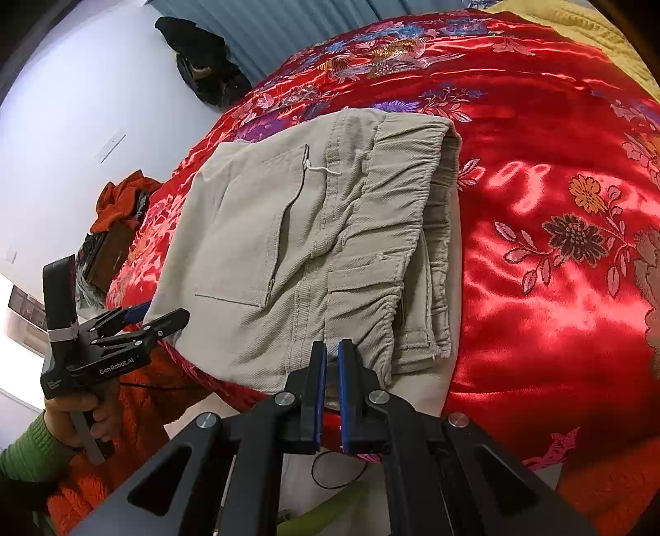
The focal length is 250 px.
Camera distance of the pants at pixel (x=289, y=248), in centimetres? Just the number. 14.5
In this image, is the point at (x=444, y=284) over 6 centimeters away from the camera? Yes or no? Yes.
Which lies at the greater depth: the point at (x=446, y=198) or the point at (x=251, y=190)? point at (x=251, y=190)
